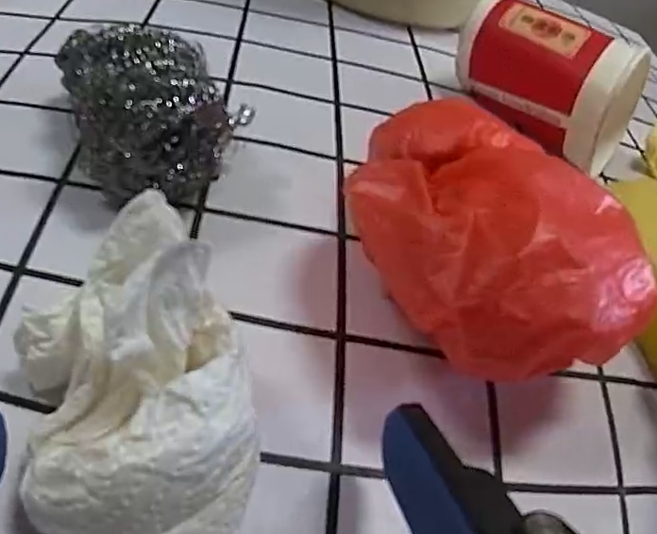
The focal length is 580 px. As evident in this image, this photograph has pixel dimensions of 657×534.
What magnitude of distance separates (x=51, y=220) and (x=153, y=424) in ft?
0.30

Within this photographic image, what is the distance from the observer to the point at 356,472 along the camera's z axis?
0.13 meters

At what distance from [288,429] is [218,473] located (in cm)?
4.0

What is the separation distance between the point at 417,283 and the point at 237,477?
0.190 feet

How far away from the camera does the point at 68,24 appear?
23.1 centimetres

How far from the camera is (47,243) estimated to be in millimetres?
149

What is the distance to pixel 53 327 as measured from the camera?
0.360 feet

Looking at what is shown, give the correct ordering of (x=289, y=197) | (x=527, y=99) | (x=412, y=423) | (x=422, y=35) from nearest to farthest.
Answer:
(x=412, y=423)
(x=289, y=197)
(x=527, y=99)
(x=422, y=35)

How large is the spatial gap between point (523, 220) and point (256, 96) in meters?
0.14

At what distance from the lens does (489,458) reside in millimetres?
143

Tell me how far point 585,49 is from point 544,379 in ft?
0.45

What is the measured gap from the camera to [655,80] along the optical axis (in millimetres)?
382

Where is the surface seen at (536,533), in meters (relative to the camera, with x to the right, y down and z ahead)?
(0.034, 0.040, 0.078)

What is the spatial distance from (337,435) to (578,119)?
0.16m

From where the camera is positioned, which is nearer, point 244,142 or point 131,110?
point 131,110

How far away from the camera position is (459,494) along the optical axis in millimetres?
89

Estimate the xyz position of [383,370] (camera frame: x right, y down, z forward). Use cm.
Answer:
(1.5, 2.7, 15.2)

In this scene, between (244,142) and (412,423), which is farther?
(244,142)

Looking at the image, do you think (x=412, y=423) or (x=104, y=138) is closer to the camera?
(x=412, y=423)

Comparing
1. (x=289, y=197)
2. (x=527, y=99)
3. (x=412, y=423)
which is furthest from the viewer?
(x=527, y=99)

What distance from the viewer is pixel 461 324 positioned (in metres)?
0.12

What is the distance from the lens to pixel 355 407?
5.60 inches

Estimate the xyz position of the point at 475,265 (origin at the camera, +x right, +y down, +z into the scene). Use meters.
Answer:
(0.031, 0.000, 0.119)
